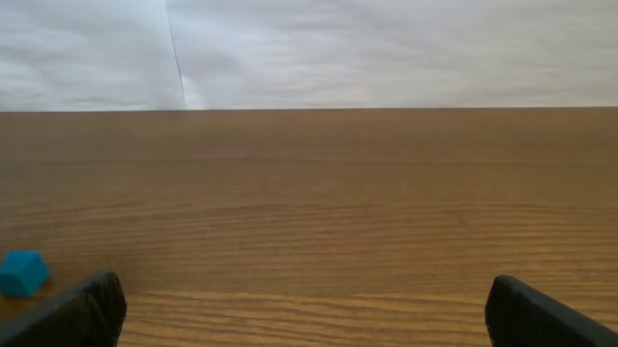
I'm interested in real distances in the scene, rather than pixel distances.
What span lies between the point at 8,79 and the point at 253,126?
0.432m

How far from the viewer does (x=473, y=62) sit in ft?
1.923

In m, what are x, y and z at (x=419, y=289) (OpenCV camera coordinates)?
(0.090, 0.096, 0.314)

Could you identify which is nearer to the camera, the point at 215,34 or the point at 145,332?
the point at 145,332

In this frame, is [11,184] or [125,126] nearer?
[11,184]

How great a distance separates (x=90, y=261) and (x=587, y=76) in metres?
0.714

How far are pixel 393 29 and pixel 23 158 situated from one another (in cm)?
55.4

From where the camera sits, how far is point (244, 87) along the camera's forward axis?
24.58 inches

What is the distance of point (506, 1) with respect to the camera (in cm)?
53.7

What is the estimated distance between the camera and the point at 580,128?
553mm

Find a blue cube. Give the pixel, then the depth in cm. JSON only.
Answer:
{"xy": [20, 271], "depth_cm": 30.5}

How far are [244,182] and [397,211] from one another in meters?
0.180

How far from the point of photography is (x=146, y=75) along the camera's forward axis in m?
0.618

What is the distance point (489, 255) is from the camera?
1.133ft

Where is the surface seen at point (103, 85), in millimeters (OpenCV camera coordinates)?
(-344, -147, 630)

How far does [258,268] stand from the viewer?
0.338m

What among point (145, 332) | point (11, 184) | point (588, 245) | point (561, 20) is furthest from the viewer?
point (561, 20)

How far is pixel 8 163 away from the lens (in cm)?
50.4
